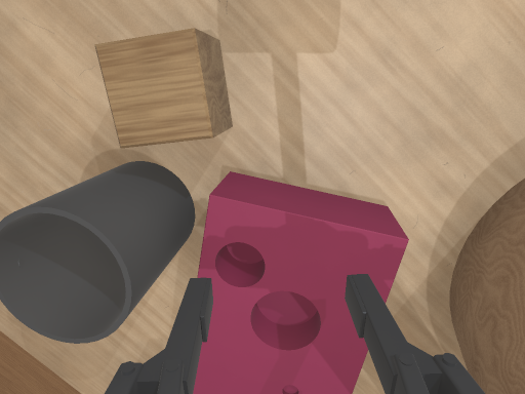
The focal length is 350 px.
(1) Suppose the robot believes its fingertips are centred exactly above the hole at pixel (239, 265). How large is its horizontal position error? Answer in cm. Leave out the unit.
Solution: 2.7
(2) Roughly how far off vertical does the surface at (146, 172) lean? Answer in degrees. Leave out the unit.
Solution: 0
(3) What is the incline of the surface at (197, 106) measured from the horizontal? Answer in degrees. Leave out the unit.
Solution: 0
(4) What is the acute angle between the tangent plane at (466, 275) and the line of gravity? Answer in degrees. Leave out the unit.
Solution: 9
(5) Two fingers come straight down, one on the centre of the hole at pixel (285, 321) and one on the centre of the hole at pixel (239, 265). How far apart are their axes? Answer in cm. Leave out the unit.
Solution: 4.6
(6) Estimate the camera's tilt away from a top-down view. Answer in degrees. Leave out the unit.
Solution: 19
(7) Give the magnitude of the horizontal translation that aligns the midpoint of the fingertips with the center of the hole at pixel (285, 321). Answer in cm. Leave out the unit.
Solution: 4.3
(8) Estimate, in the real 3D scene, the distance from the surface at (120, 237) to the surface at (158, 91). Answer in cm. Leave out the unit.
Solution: 7.6
